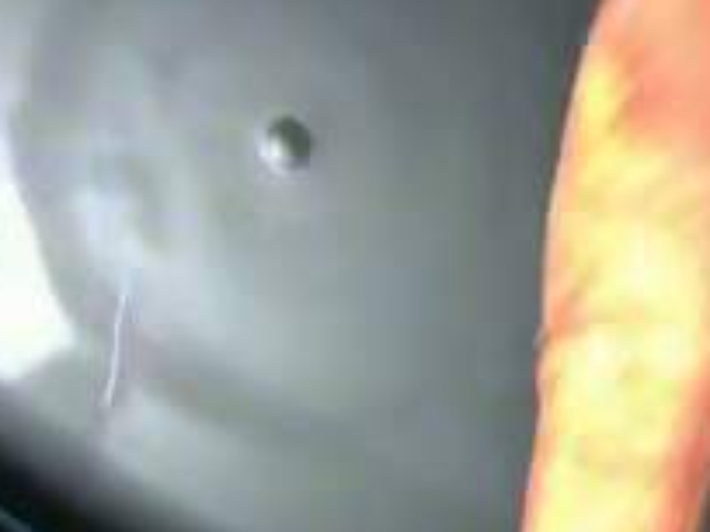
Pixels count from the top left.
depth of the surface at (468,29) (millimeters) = 155
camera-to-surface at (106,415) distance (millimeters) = 190
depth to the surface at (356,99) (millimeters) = 163
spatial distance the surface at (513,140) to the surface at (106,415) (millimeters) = 81
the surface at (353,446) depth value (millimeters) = 172
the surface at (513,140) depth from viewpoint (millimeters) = 154
